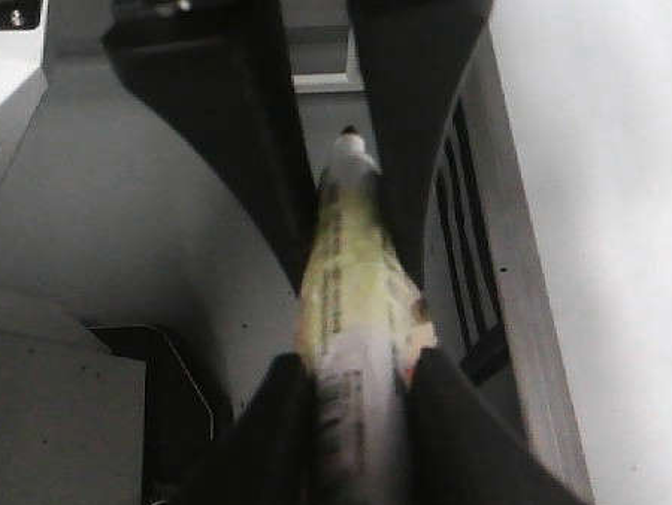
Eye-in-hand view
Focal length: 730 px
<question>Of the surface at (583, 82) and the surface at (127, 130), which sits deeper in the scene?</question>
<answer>surface at (127, 130)</answer>
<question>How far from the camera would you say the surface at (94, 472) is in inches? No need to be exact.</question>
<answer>30</answer>
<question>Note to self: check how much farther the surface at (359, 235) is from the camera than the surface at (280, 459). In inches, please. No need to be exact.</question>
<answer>2</answer>
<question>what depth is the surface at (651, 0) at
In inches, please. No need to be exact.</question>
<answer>11</answer>
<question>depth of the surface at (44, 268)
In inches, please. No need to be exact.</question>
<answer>46</answer>
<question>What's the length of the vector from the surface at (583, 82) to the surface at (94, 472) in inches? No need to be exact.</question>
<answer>26</answer>
